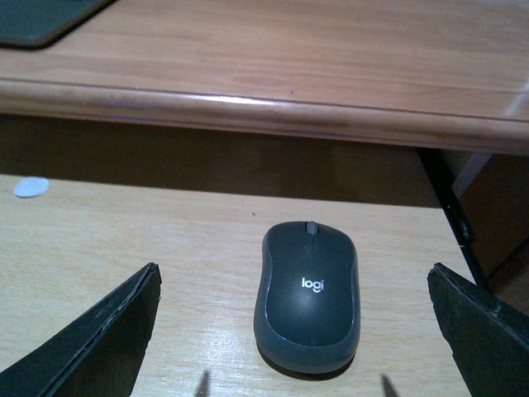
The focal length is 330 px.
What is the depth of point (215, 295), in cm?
19.8
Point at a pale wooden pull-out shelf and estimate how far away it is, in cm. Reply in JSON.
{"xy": [123, 240], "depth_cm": 22.5}
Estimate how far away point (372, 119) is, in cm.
21.2
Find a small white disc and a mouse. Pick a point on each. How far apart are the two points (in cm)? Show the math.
Small white disc: at (31, 188), depth ≈ 24.9 cm
Mouse: at (307, 298), depth ≈ 16.6 cm
Difference in the image plane ≈ 20.8 cm
Depth difference = 24.9 - 16.6 = 8.3 cm
Distance = √(difference in the image plane² + depth difference²) = √(20.8² + 8.3²) = 22.4 cm
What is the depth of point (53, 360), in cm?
6.3
